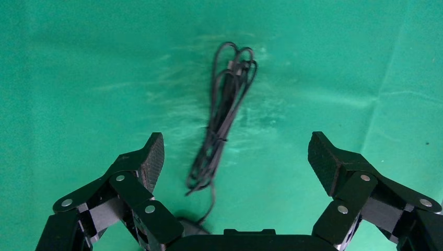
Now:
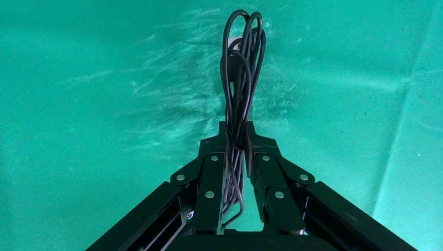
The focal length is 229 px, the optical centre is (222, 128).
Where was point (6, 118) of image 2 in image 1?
[39, 119]
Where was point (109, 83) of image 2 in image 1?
[129, 93]
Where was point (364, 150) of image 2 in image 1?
hidden
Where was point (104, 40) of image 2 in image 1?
[127, 56]
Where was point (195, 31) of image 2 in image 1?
[202, 53]
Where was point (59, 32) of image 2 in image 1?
[89, 49]
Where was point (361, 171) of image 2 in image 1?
hidden
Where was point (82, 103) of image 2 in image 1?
[104, 108]
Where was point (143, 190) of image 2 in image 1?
hidden
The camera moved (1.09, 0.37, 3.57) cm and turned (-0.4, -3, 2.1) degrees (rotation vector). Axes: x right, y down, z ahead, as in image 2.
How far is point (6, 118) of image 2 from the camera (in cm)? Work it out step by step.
Match in image 1: (39, 119)
Lens distortion: small
Without the rotation = (39, 119) rotated by (0.4, 3, -2.1) degrees = (58, 124)
Shift in x = 58 − 6 = 52 px
Pixels from centre = 58 − 222 = -164 px
Depth = (focal length × move right − pixels from centre × move ahead) ÷ shift = (229 × 1.09 − (-164) × 3.57) ÷ 52 = (249.61 − (-585.48)) ÷ 52 = 835.09 ÷ 52 = 16.1 cm
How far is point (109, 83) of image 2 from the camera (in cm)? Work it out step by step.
Match in image 1: (129, 93)
Lens distortion: small
Without the rotation = (129, 93) rotated by (0.4, 3, -2.1) degrees = (141, 95)
Shift in x = 141 − 109 = 32 px
Pixels from centre = 141 − 222 = -81 px
Depth = (focal length × move right − pixels from centre × move ahead) ÷ shift = (229 × 1.09 − (-81) × 3.57) ÷ 32 = (249.61 − (-289.17)) ÷ 32 = 538.78 ÷ 32 = 16.8 cm
